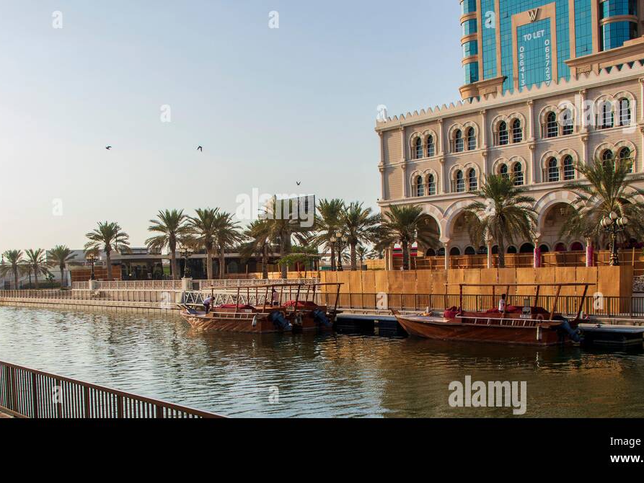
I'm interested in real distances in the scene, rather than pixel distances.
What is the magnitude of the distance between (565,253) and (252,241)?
34.9 meters

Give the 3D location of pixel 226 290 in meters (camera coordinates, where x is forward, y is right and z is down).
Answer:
(54.71, -7.53, 3.82)

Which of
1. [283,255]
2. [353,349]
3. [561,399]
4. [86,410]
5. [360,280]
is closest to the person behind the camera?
[86,410]

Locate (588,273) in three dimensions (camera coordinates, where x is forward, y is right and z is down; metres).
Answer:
(34.79, 12.78, 1.55)

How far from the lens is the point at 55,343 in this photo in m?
38.8

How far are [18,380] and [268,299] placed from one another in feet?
121

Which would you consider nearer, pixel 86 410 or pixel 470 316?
pixel 86 410

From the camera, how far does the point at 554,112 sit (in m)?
56.2

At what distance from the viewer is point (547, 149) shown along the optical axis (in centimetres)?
5629

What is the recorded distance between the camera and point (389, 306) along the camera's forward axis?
41612 mm

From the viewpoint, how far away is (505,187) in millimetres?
48160

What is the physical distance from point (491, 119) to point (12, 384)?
51967mm

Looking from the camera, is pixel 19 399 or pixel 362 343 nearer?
pixel 19 399

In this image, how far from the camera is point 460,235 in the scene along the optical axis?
205 feet

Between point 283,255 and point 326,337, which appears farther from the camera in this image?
point 283,255

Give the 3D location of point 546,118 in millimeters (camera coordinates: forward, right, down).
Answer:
(56662, 17617, -9688)

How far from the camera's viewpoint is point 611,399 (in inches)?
806

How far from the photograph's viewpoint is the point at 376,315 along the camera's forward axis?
4077cm

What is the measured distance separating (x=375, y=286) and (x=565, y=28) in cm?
4897

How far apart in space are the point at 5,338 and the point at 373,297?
75.6 ft

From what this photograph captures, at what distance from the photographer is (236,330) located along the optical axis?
41.1 meters

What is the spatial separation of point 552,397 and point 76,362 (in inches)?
791

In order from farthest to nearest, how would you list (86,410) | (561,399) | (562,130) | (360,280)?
(562,130) > (360,280) > (561,399) > (86,410)
